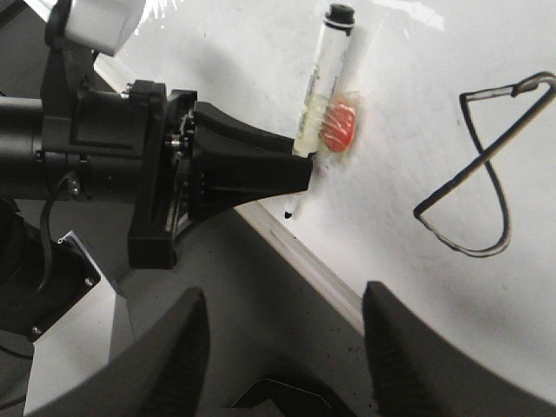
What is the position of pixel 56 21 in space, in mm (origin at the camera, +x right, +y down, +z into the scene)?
(-103, -82, 197)

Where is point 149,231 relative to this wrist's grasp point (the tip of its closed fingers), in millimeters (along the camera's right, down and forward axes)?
(-60, -17, 76)

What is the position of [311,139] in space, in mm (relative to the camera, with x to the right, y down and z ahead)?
(18, -36, 255)

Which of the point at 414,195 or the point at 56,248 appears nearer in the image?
the point at 414,195

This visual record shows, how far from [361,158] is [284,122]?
69mm

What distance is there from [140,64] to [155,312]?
1.14 m

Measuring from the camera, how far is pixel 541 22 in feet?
0.57

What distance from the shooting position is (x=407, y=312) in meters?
0.09

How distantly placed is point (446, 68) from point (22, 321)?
1.485 ft

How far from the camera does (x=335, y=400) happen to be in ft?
3.75

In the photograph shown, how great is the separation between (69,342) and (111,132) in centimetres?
31.6

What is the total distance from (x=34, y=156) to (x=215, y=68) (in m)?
0.17

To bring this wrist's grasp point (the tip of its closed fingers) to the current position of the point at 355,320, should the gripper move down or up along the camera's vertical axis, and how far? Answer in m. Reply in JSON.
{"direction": "down", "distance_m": 0.046}

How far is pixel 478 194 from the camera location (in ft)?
0.68

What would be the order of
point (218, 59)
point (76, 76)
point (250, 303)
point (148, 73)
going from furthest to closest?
1. point (250, 303)
2. point (148, 73)
3. point (218, 59)
4. point (76, 76)

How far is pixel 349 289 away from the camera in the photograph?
282 millimetres

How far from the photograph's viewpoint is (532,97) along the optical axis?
0.18m

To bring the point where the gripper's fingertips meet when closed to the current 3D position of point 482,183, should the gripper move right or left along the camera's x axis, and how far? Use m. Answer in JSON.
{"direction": "right", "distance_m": 0.095}

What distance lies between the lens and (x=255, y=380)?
121.1 cm

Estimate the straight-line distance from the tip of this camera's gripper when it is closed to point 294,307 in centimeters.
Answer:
119.2

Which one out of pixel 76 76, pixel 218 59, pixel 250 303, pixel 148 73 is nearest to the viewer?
pixel 76 76

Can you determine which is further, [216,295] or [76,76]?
[216,295]

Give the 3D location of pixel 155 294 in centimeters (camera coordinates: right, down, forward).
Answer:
(-42.3, 31.9, 143.9)

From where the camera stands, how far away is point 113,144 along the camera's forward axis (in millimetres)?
219

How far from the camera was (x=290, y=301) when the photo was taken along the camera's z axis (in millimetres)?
1283

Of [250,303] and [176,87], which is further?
[250,303]

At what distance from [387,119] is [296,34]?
0.09 meters
